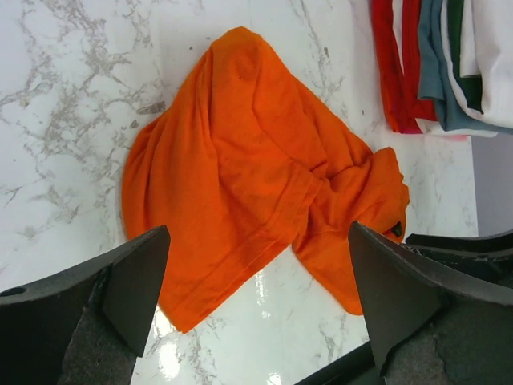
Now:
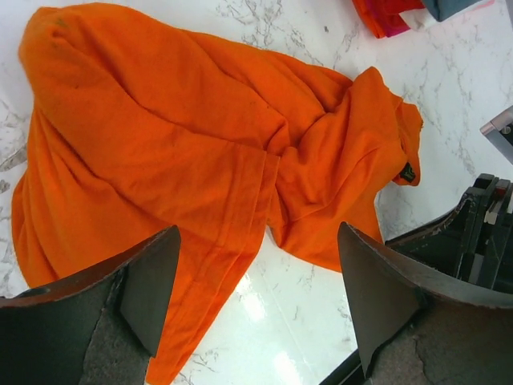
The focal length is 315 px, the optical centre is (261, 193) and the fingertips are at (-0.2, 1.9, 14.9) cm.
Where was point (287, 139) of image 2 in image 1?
[323, 174]
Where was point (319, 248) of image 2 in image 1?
[322, 265]
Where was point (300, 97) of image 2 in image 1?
[342, 148]
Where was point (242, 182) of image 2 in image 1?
[293, 189]
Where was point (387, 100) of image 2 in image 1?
[397, 171]
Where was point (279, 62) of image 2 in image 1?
[336, 120]
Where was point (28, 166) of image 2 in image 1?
[167, 115]
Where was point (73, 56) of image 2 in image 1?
[255, 59]
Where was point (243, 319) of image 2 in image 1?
[252, 302]
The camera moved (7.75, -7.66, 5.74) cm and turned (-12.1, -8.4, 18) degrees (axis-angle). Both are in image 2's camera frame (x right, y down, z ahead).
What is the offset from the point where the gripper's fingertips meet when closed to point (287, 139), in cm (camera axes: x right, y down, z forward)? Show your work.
In image 1: (323, 174)
Lens distortion: small
With the camera's turn undone = (323, 174) rotated by (12.1, 8.4, -18) degrees = (355, 76)
Shift in x = 355 − 287 = 68 px
Pixels from centre = 355 − 261 = 94 px
Depth = (focal length × move right − pixels from centre × move ahead) / shift = (315 × 7.75 − 94 × 5.74) / 68 = (2441.25 − 539.56) / 68 = 1901.69 / 68 = 28.0 cm
Right of the camera = (x − centre x) × depth / focal length = (287 − 261) × 28.0 / 315 = 2.3 cm
Down from the camera = (y − centre y) × depth / focal length = (139 − 193) × 28.0 / 315 = -4.8 cm
From the fingertips = (right, down, depth) − fingertips = (2.3, -4.8, 28.0) − (-0.2, 1.9, 14.9) = (2.5, -6.7, 13.1) cm
Between the fingers? no
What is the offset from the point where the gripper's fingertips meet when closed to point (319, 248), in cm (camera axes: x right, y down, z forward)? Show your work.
In image 1: (322, 265)
Lens distortion: small
With the camera's turn undone = (322, 265) rotated by (12.1, 8.4, -18) degrees = (379, 170)
Shift in y = 170 − 248 = -78 px
Pixels from centre = 170 − 193 = -23 px
Depth = (focal length × move down − pixels from centre × move ahead) / shift = (315 × (-7.66) − (-23) × 5.74) / (-78) = (-2412.9 − (-132.02)) / (-78) = -2280.88 / (-78) = 29.2 cm
Right of the camera = (x − centre x) × depth / focal length = (319 − 261) × 29.2 / 315 = 5.4 cm
Down from the camera = (y − centre y) × depth / focal length = (248 − 193) × 29.2 / 315 = 5.1 cm
From the fingertips = (right, down, depth) − fingertips = (5.4, 5.1, 29.2) − (-0.2, 1.9, 14.9) = (5.6, 3.2, 14.3) cm
Between the fingers? no
